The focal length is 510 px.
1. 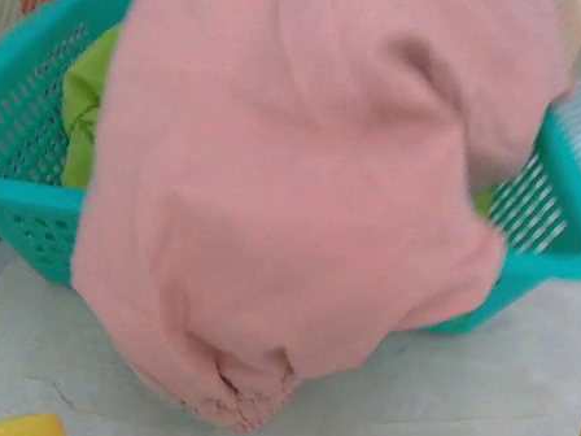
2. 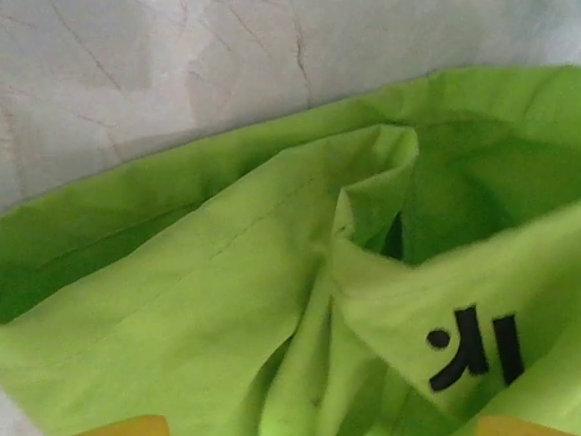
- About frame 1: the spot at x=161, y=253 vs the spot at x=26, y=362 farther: The spot at x=26, y=362
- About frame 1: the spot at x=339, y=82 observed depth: 8.2 in
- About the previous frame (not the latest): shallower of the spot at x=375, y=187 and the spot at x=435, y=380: The spot at x=375, y=187
